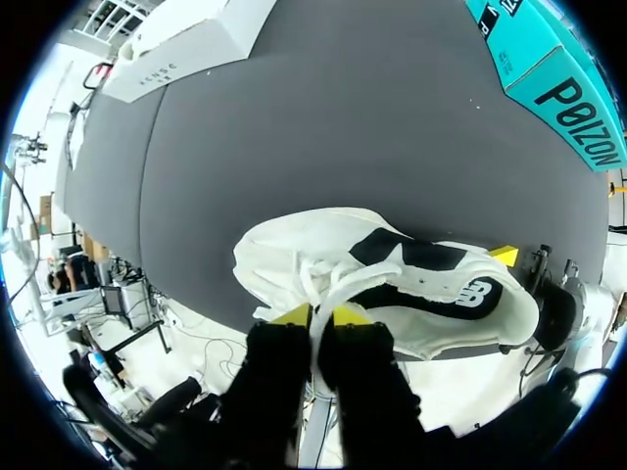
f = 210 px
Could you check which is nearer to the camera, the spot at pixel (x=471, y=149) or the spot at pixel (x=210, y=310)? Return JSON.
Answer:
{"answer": "spot at pixel (x=471, y=149)"}
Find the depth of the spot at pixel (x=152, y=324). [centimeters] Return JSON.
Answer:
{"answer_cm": 119.2}
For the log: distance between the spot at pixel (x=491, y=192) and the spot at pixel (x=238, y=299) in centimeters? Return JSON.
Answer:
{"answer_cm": 35.1}
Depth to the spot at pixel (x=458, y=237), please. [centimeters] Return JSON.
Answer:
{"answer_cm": 19.7}
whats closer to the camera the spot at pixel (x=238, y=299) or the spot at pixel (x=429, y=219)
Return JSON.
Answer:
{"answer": "spot at pixel (x=429, y=219)"}
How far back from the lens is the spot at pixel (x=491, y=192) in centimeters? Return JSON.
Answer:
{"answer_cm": 18.2}
